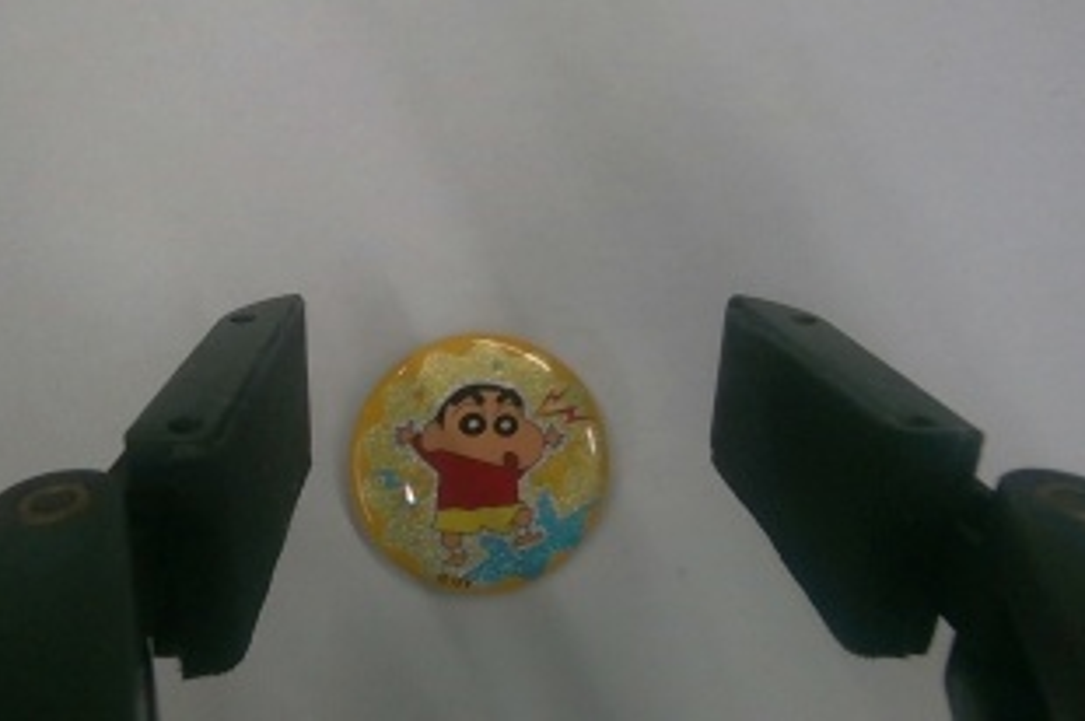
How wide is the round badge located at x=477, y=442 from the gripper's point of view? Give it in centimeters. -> 4.3 cm
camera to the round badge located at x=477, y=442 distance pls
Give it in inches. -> 5.0 in
